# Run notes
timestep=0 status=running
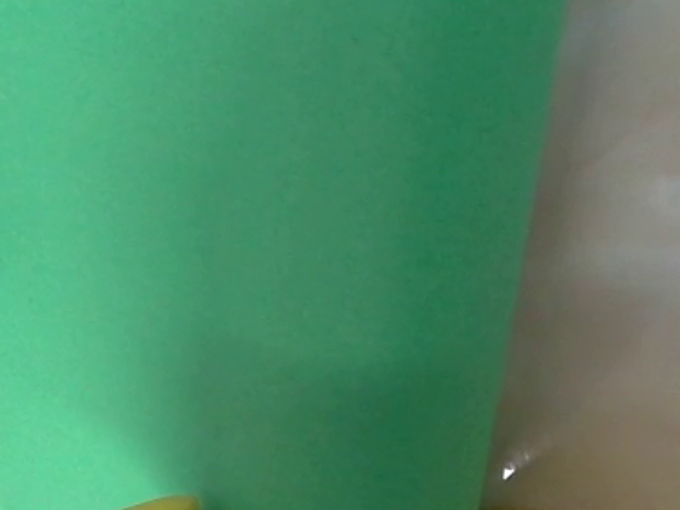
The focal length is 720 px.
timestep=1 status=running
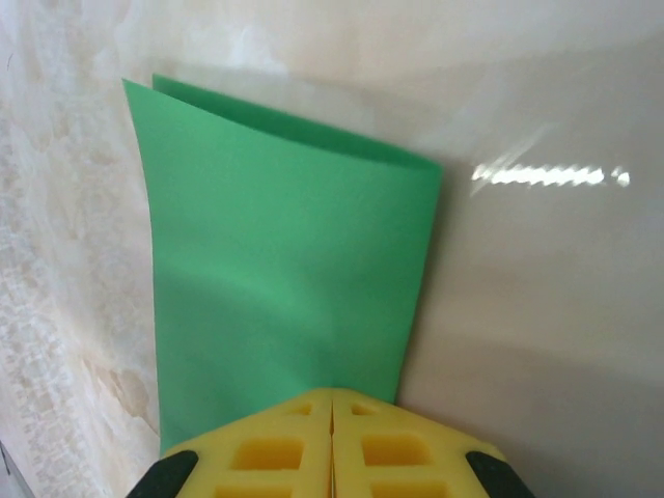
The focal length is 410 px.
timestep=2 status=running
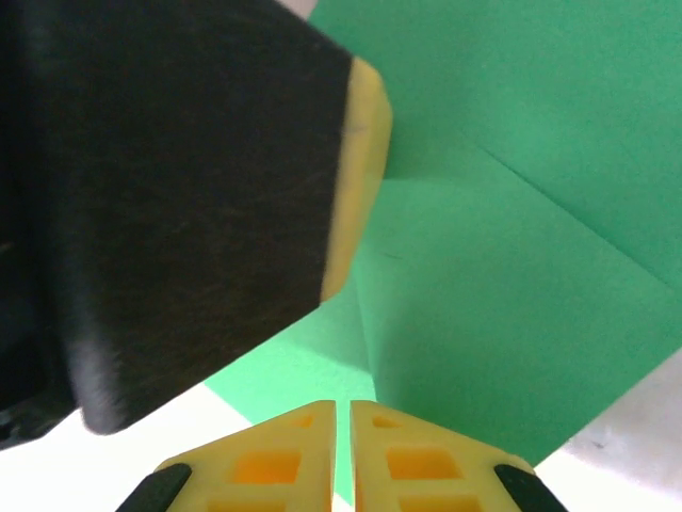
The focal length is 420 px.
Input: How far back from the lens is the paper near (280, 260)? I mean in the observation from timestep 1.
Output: 9.2 centimetres.
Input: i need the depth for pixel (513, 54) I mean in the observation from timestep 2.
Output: 7.6 centimetres.
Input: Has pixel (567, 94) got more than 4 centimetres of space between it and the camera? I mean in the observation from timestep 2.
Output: Yep.
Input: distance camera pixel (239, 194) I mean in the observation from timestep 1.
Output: 9.6 centimetres.
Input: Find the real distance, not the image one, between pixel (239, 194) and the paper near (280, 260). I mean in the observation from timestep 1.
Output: 1.9 centimetres.
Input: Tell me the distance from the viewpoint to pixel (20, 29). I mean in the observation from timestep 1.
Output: 16.4 centimetres.
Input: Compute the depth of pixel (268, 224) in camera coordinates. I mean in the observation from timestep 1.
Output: 9.1 centimetres.
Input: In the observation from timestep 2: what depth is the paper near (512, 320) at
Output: 8.7 centimetres.
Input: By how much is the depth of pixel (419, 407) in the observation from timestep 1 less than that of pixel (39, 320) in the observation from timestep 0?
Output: 2.2 centimetres.
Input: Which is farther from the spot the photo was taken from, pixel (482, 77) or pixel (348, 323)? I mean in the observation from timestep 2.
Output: Pixel (348, 323).
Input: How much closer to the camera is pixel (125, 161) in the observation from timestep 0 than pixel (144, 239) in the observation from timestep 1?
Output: 5.0 centimetres.
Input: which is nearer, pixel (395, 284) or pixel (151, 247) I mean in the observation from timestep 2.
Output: Pixel (151, 247).
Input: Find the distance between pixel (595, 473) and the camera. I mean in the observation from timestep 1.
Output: 6.0 centimetres.
